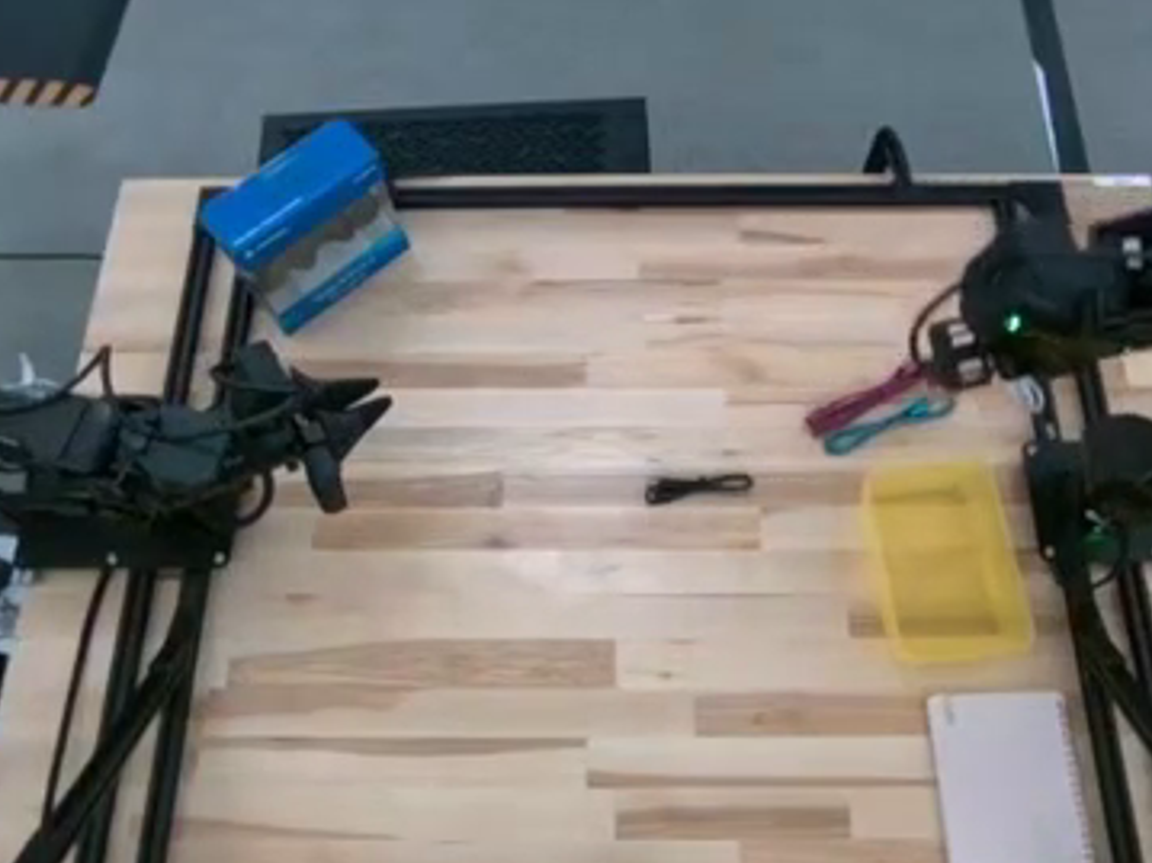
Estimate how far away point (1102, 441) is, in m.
0.912
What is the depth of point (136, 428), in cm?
77.1
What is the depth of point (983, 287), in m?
0.679
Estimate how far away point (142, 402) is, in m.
0.835
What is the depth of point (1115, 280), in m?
0.639
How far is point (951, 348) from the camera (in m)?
0.757
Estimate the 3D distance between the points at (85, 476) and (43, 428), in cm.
5.7
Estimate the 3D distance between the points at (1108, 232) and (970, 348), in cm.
13.5
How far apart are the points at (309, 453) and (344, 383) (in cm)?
10.5
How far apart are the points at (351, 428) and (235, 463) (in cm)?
10.3
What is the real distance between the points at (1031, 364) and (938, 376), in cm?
7.4
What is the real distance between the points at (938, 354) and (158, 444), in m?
0.591
